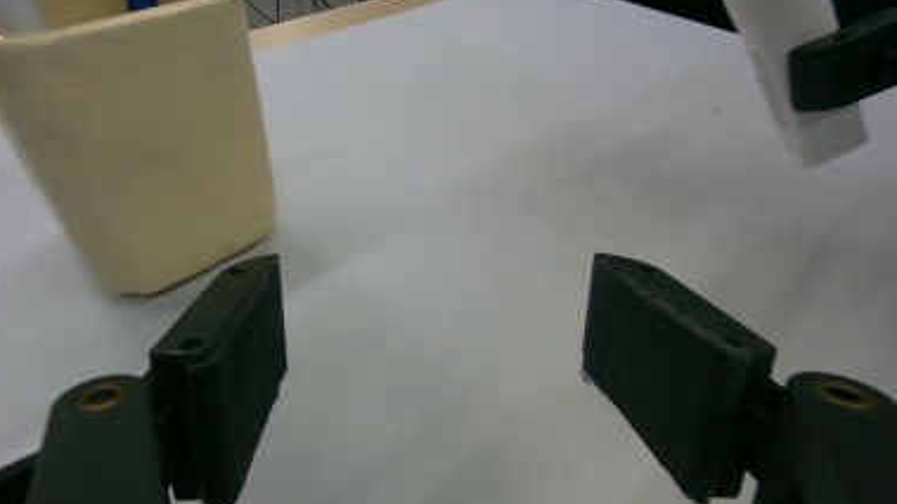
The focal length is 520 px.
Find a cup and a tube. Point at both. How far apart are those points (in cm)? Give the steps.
Cup: pixel (133, 124), depth ≈ 16.6 cm
Tube: pixel (772, 24), depth ≈ 16.0 cm
Gap in the image plane ≈ 20.5 cm
Depth gap = 16.6 − 16.0 = 0.6 cm
Straight-line distance = √(gap in the image plane² + depth gap²) = √(20.5² + 0.6²) = 20.5 cm
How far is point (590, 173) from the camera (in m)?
0.297
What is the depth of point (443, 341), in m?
0.207
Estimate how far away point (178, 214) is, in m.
0.195
